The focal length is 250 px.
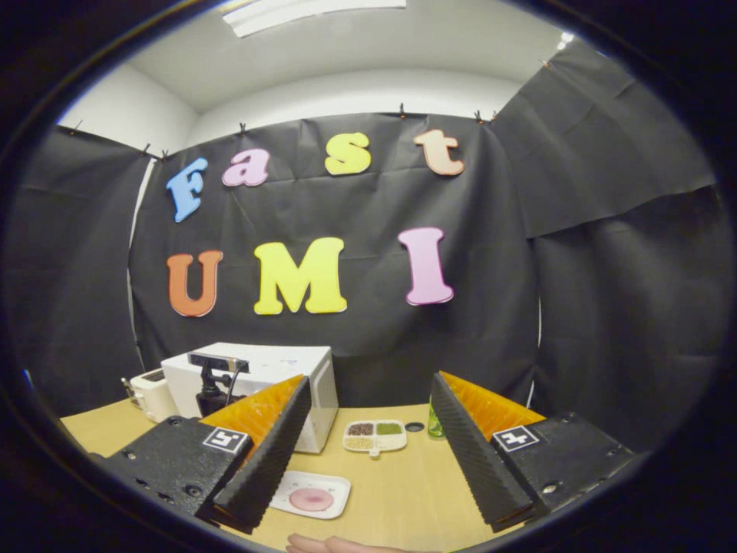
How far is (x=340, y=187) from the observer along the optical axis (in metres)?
0.91

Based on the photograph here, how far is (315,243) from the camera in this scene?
2.916 feet

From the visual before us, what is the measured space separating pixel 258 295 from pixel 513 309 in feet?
3.14

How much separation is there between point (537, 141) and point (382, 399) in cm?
127.4

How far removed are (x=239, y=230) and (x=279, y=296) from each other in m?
0.36

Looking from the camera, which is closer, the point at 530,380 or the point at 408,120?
the point at 530,380

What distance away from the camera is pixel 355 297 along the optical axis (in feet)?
2.78

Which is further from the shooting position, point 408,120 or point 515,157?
point 408,120

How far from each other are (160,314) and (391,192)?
1.14m

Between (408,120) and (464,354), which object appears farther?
(408,120)

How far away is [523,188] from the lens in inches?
31.39

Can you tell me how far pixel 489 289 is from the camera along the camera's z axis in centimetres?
81.9

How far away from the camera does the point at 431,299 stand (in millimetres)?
829

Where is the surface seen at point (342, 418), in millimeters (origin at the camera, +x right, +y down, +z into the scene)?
(-79, 510, 653)

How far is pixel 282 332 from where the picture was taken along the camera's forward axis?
831 millimetres

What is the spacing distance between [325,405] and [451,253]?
68.8cm

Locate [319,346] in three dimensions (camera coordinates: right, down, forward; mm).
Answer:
(-171, 281, 822)

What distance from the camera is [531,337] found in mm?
777

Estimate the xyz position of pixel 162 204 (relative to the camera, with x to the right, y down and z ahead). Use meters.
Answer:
(-1.014, -0.414, 0.841)

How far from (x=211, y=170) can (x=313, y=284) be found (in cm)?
85.7

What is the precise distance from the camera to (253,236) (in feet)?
2.90
